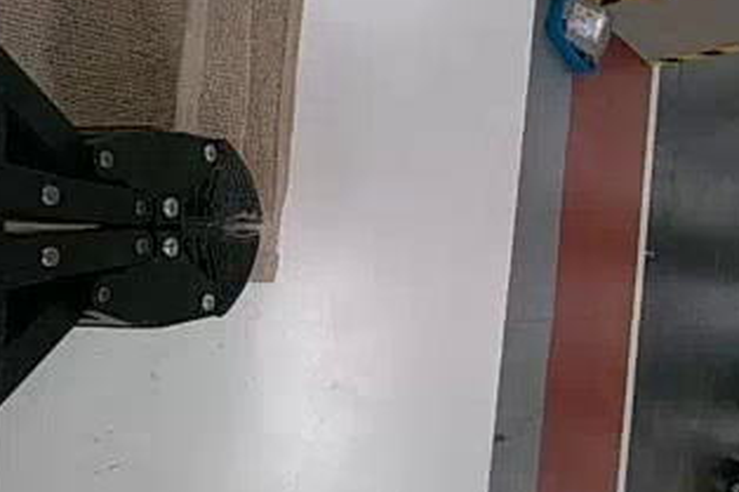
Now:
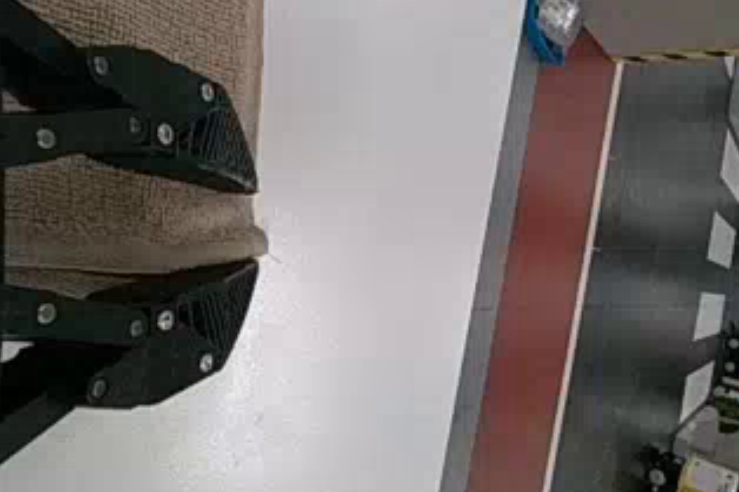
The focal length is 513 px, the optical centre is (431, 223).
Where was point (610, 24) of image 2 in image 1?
[640, 28]
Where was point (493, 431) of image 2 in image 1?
[557, 444]
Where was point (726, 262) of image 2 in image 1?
out of view
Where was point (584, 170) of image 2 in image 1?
[629, 175]
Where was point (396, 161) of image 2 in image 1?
[428, 174]
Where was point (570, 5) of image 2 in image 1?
[598, 15]
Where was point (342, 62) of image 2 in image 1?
[378, 99]
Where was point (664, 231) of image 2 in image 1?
[722, 231]
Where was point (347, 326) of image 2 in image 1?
[397, 312]
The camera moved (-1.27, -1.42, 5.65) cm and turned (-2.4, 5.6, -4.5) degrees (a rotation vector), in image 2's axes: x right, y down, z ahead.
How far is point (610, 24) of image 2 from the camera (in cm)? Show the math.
Same point in image 1: (640, 28)
Lens distortion: small
Corrected for the turn = (640, 28) rotated by (2.4, -5.6, 4.5) degrees = (601, 25)
Disparity in x = 601 - 610 = -9 px, too small to triangulate
Depth ≈ 227.7 cm
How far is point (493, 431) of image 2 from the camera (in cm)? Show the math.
Same point in image 1: (557, 444)
Lens distortion: small
Corrected for the turn = (557, 444) rotated by (2.4, -5.6, 4.5) degrees = (487, 422)
Disparity in y = 422 - 431 = -9 px, too small to triangulate
Depth ≈ 222.8 cm
